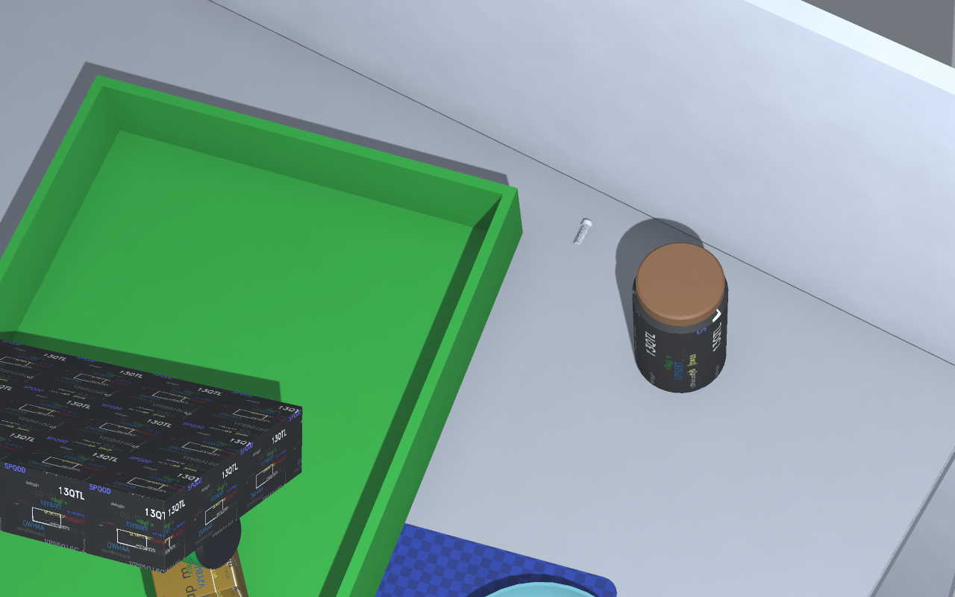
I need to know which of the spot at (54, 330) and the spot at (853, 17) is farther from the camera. The spot at (853, 17).
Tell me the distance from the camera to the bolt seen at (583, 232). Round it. 2.0 m.
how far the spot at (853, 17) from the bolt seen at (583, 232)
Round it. 1.2 m.
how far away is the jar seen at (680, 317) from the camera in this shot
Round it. 1.8 m.
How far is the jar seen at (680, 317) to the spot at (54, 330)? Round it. 0.6 m.
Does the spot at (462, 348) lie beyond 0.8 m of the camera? Yes.
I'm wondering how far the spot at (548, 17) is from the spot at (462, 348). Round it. 0.3 m.
